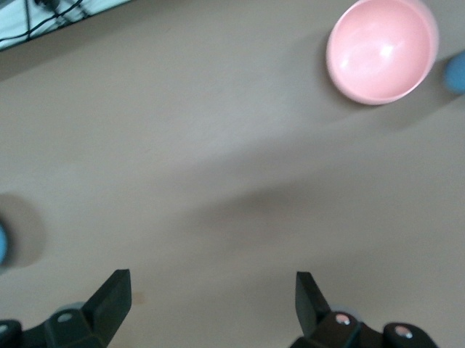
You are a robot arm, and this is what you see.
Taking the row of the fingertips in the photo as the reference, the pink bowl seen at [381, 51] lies above it.
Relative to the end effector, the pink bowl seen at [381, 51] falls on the right.
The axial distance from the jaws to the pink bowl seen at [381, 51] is 26.2 cm.
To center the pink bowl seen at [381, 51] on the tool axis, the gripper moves 22.6 cm right and 21.0 cm up.
